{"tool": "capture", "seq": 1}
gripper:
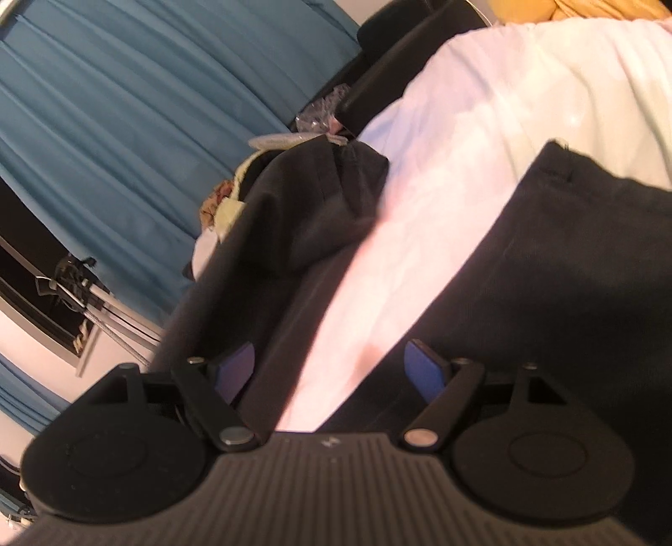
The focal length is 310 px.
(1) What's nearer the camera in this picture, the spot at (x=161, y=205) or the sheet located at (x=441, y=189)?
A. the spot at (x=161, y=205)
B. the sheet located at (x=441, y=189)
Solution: B.
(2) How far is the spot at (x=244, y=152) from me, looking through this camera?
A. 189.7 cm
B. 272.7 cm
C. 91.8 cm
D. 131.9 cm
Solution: D.
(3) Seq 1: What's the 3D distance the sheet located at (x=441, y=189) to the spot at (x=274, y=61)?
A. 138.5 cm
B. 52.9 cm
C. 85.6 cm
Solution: A.
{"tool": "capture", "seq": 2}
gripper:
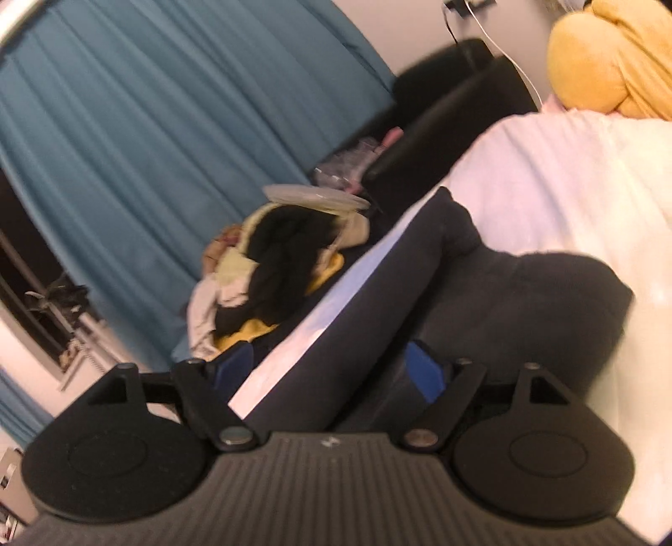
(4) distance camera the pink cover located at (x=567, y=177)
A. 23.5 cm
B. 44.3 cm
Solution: A.
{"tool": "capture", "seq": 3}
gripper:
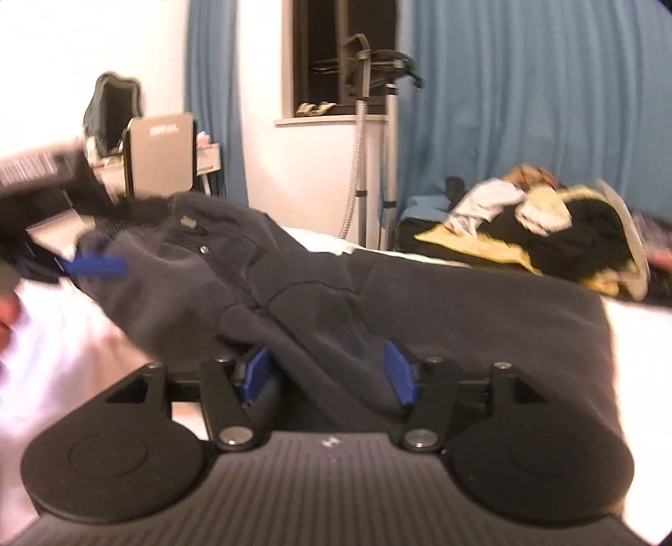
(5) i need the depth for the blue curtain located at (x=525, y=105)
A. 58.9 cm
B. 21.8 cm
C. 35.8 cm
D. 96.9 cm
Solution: D.
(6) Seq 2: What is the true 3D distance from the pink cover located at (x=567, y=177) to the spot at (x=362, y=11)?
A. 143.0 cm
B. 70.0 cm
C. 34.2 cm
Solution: A.
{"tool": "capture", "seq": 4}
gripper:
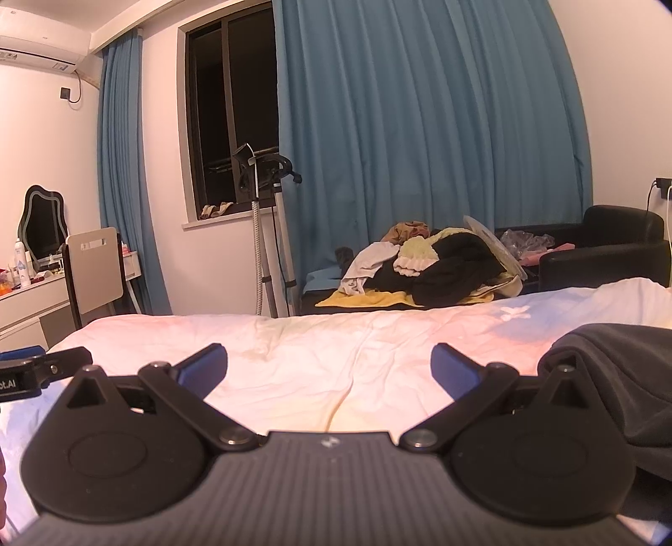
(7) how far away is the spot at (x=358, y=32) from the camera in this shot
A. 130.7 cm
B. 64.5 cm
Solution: A.
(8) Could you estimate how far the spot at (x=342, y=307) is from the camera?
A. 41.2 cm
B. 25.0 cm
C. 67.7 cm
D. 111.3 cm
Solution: D.
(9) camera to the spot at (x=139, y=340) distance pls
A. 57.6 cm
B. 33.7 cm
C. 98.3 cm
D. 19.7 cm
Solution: A.
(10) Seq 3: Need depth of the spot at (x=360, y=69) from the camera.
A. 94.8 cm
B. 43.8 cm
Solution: A.
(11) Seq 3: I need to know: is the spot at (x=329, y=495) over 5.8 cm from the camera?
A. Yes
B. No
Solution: B.
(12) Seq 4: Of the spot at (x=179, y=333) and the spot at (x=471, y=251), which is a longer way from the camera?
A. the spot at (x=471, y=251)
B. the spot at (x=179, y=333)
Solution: A.
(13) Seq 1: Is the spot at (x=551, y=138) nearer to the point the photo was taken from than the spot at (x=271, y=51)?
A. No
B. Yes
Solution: B.
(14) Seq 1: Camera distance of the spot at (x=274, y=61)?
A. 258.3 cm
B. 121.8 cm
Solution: B.
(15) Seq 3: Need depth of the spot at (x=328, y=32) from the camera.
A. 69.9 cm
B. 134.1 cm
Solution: B.
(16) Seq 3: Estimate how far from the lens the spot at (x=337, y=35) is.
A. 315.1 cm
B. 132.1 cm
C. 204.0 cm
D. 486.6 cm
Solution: B.
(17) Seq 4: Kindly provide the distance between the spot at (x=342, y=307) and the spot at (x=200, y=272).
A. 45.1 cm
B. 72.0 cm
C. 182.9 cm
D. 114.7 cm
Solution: D.
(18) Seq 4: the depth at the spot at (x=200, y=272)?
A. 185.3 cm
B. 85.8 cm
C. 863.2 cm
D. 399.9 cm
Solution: A.
